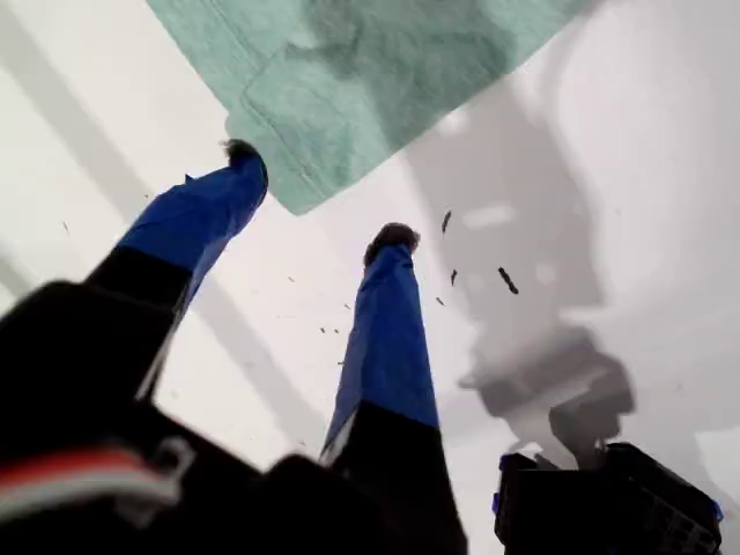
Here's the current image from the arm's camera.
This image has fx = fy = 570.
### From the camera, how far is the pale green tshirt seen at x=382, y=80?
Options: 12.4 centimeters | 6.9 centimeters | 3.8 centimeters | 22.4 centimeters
22.4 centimeters

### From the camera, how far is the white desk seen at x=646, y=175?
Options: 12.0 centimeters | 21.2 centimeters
21.2 centimeters

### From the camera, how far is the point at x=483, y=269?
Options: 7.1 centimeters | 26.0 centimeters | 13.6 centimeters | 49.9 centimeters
26.0 centimeters

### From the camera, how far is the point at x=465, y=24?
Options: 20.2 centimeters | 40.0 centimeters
20.2 centimeters

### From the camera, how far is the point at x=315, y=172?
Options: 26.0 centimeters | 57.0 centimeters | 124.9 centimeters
26.0 centimeters

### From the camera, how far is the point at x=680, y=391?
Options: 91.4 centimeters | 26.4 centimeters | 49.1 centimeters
26.4 centimeters

